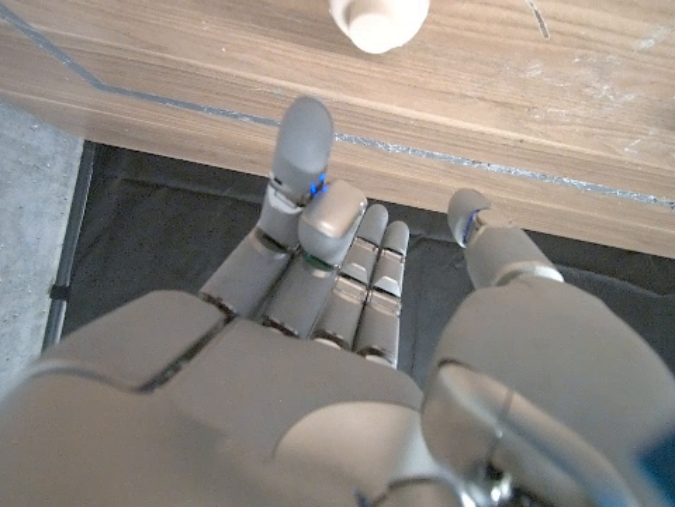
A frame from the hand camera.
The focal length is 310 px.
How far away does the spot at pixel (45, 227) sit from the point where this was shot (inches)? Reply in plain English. The spot at pixel (45, 227) sits 23.3 inches from the camera.
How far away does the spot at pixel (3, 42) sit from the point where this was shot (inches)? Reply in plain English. The spot at pixel (3, 42) sits 12.5 inches from the camera.
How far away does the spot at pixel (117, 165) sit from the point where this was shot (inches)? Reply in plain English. The spot at pixel (117, 165) sits 24.6 inches from the camera.
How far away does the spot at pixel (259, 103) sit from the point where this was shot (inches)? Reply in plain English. The spot at pixel (259, 103) sits 12.7 inches from the camera.
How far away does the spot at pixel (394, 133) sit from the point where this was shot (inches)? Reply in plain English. The spot at pixel (394, 133) sits 12.8 inches from the camera.
